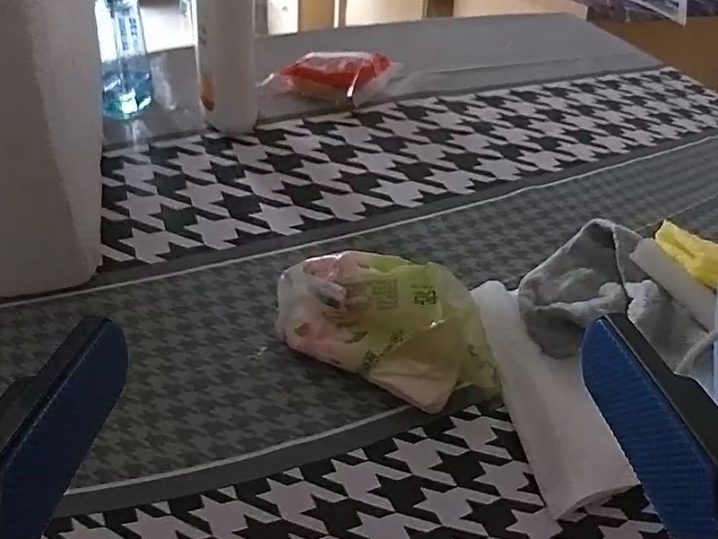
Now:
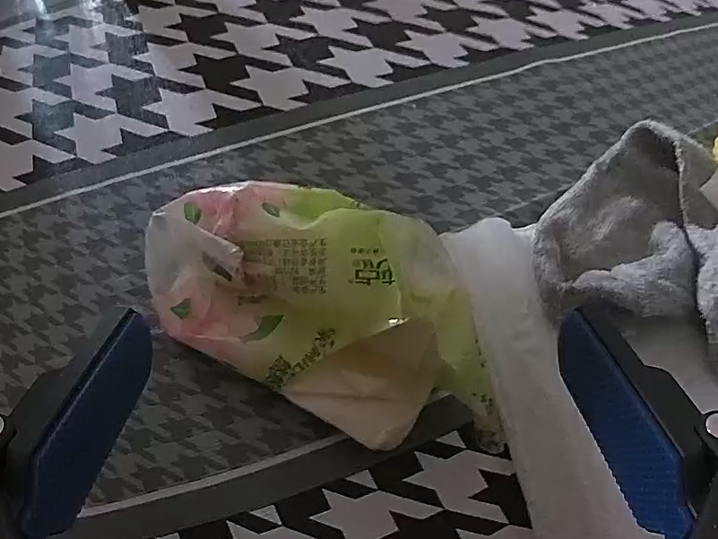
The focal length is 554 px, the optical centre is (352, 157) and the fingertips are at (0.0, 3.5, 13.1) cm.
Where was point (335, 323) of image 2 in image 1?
[403, 326]
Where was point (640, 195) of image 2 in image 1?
[592, 267]
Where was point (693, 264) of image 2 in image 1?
[625, 301]
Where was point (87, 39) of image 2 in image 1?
[195, 164]
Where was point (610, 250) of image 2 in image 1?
[569, 296]
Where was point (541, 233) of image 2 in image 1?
[523, 286]
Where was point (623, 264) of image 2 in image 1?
[578, 301]
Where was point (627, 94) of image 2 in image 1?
[590, 208]
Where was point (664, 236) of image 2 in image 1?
[608, 289]
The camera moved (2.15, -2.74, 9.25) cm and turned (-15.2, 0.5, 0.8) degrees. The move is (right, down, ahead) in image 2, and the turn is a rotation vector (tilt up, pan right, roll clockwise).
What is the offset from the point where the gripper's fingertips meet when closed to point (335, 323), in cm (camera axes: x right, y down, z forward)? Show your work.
Same point in image 1: (403, 326)
Lens distortion: small
Corrected for the turn = (403, 326) rotated by (15.2, -0.5, -0.8) degrees = (397, 173)
Parallax in y = 173 - 323 = -150 px
Pixels from centre = 173 - 157 = 16 px
Depth = (focal length × move down - pixels from centre × move ahead) / parallax = (554 × (-2.74) - 16 × 9.25) / (-150) = (-1517.96 - 148) / (-150) = -1665.96 / (-150) = 11.1 cm
Right of the camera = (x - centre x) × depth / focal length = (335 - 352) × 11.1 / 554 = -0.3 cm
Down from the camera = (y - centre y) × depth / focal length = (323 - 157) × 11.1 / 554 = 3.3 cm
Offset = (right, down, depth) - fingertips = (-0.3, 3.3, 11.1) - (0.0, 3.5, 13.1) = (-0.3, -0.2, -2.0) cm
Between the fingers? yes
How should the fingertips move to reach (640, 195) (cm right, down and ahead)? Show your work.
Same point in image 1: (592, 267)
Lens distortion: too large to triangulate
Depth ≈ 16.3 cm
Right of the camera ≈ 9.4 cm
Down from the camera ≈ 1.2 cm
Offset = (right, down, depth) - fingertips = (9.4, 1.2, 16.3) - (0.0, 3.5, 13.1) = (9.4, -2.3, 3.2) cm
Between the fingers? no
